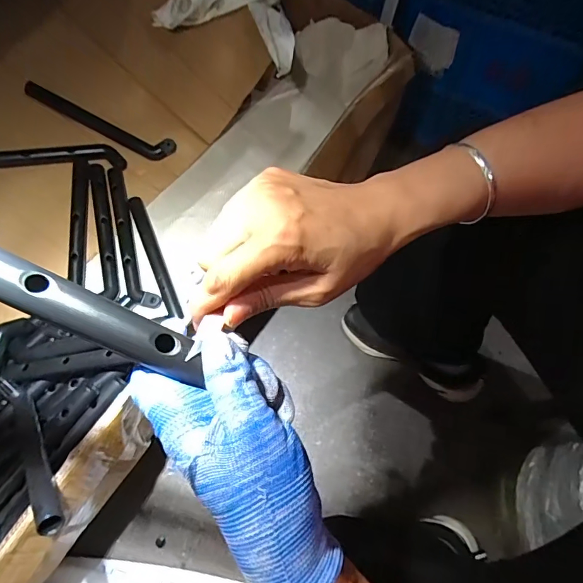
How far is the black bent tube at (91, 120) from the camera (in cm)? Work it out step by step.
Opposite edges: (24, 91), (174, 153)
Real size ≈ 28.2 cm
Size in the image = sqrt((174 - 24)^2 + (153 - 91)^2) = 162 px
Focal length ≈ 410 px
Distance from the camera = focal length * real size / size in the image = 410 * 28.2 / 162 = 71.4 cm
